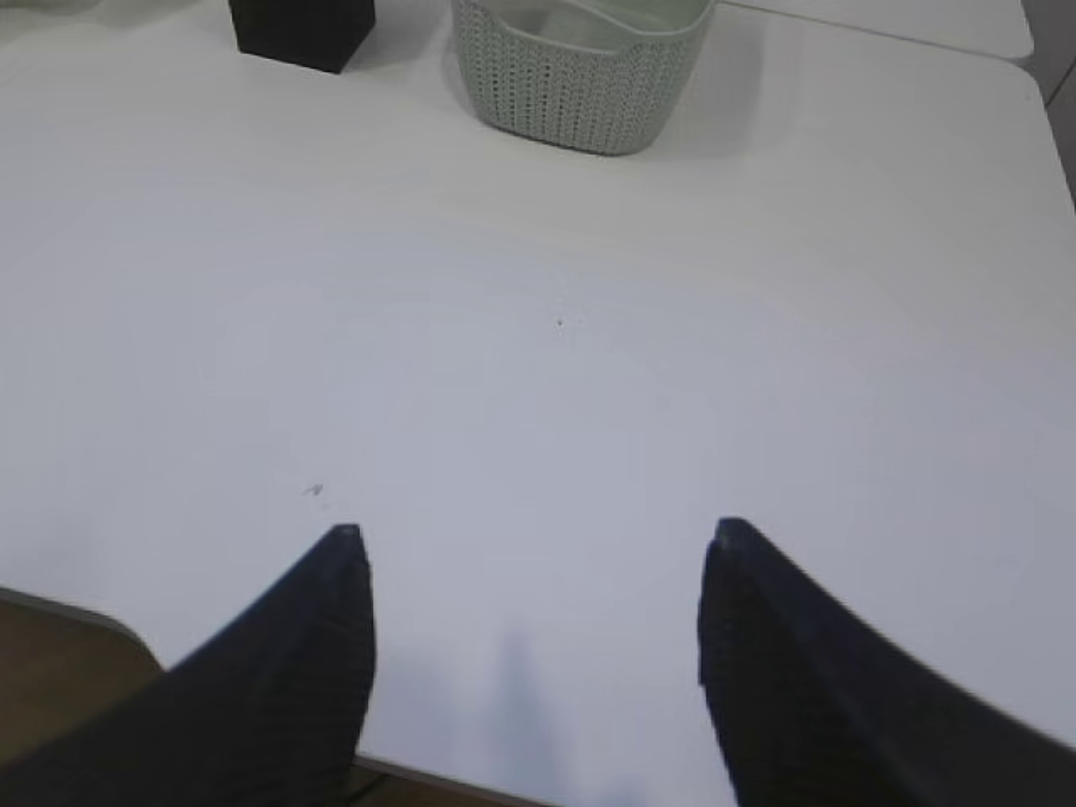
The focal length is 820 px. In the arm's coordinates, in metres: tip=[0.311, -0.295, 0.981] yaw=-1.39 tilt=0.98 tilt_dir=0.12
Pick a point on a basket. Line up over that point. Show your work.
Basket: at (574, 74)
Spot straight below the gripper: (470, 745)
Error right in the picture ~ 0.048 m
Error up in the picture ~ 0.345 m
Picture right, in the arm's axes = (cos(yaw), sin(yaw)) = (cos(-1.39), sin(-1.39)) = (0.180, -0.984)
Picture up, in the arm's axes = (-sin(yaw), cos(yaw)) = (0.984, 0.180)
Move = error right * picture right + error up * picture up = 0.048 * (0.180, -0.984) + 0.345 * (0.984, 0.180) = (0.348, 0.015) m
Target = tip + move = (0.311, -0.295) + (0.348, 0.015) = (0.659, -0.280) m
Distance to move = sqrt(0.348**2 + 0.015**2) = 0.348 m
Lined up to begin with (within 0.02 m)? 0.348 >= 0.02, so no
